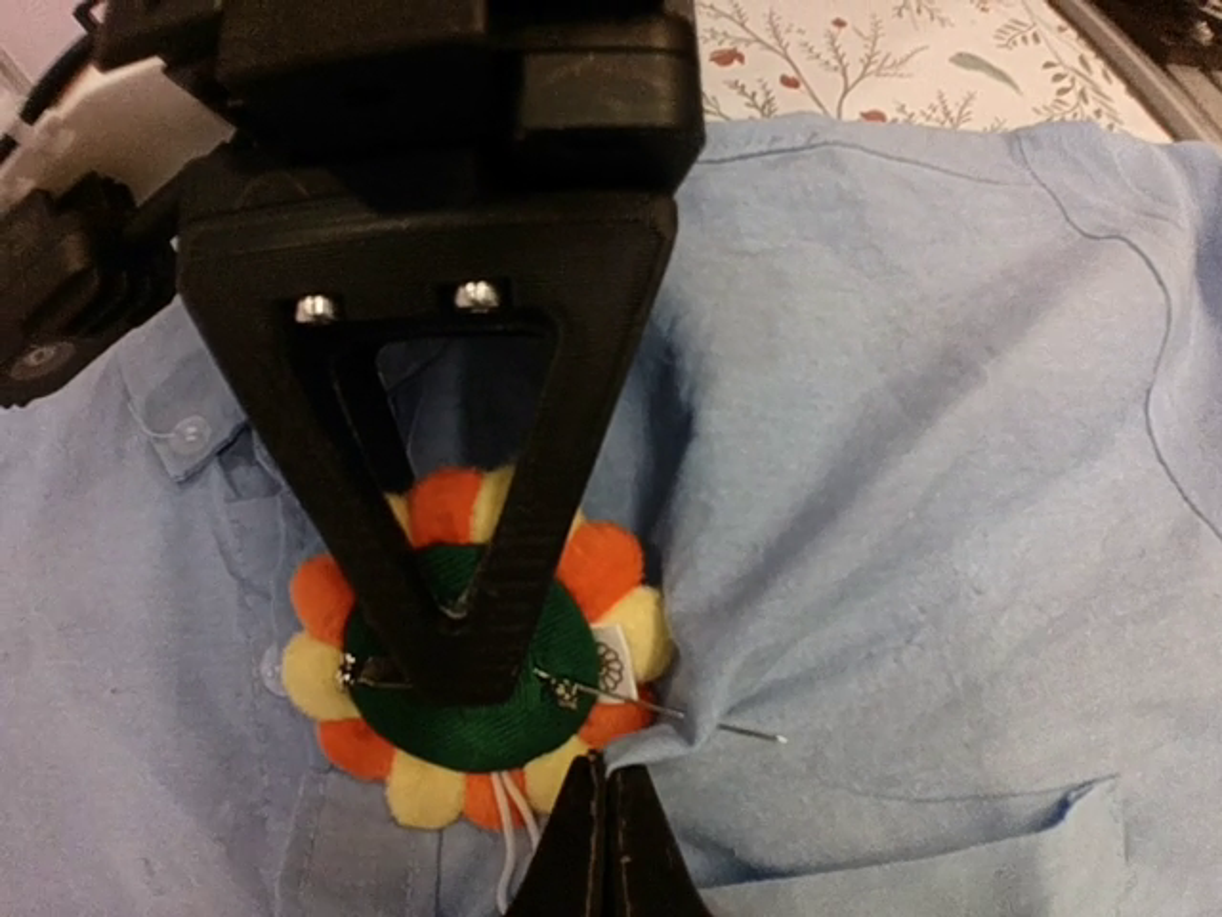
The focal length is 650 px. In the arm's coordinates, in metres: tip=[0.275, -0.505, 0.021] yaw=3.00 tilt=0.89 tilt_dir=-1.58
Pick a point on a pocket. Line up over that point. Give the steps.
Pocket: pixel (1058, 870)
Spot straight below the gripper: (614, 776)
Gap right in the picture ≈ 0.076 m
Gap up in the picture ≈ -0.025 m
Picture right, in the arm's axes = (cos(yaw), sin(yaw)) = (cos(3.00), sin(3.00)) = (-0.990, 0.141)
Picture up, in the arm's axes = (-sin(yaw), cos(yaw)) = (-0.141, -0.990)
Move = gap right · picture right + gap up · picture up = 0.076 · (-0.990, 0.141) + (-0.025) · (-0.141, -0.990) = (-0.072, 0.035) m
Target = tip + move = (0.275, -0.505) + (-0.072, 0.035) = (0.203, -0.470) m
Distance to move = √((-0.072)² + 0.035²) = 0.080 m
Lined up already (within 0.02 m)? 0.080 ≥ 0.02, so no
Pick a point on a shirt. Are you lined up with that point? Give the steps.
Shirt: pixel (909, 459)
Spot straight below the gripper: (614, 776)
Gap right in the picture ≈ 0.054 m
Gap up in the picture ≈ 0.050 m
Picture right, in the arm's axes = (cos(yaw), sin(yaw)) = (cos(3.00), sin(3.00)) = (-0.990, 0.141)
Picture up, in the arm's axes = (-sin(yaw), cos(yaw)) = (-0.141, -0.990)
Move = gap right · picture right + gap up · picture up = 0.054 · (-0.990, 0.141) + 0.050 · (-0.141, -0.990) = (-0.061, -0.042) m
Target = tip + move = (0.275, -0.505) + (-0.061, -0.042) = (0.214, -0.547) m
Distance to move = √((-0.061)² + (-0.042)²) = 0.074 m
Lined up (within 0.02 m)? 0.074 ≥ 0.02, so no
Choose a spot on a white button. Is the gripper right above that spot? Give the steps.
White button: pixel (193, 430)
Spot straight below the gripper: (614, 776)
Gap right in the picture ≈ -0.105 m
Gap up in the picture ≈ 0.072 m
Picture right, in the arm's axes = (cos(yaw), sin(yaw)) = (cos(3.00), sin(3.00)) = (-0.990, 0.141)
Picture up, in the arm's axes = (-sin(yaw), cos(yaw)) = (-0.141, -0.990)
Move = gap right · picture right + gap up · picture up = -0.105 · (-0.990, 0.141) + 0.072 · (-0.141, -0.990) = (0.094, -0.086) m
Target = tip + move = (0.275, -0.505) + (0.094, -0.086) = (0.369, -0.591) m
Distance to move = √(0.094² + (-0.086)²) = 0.127 m
Lined up (within 0.02 m)? 0.127 ≥ 0.02, so no
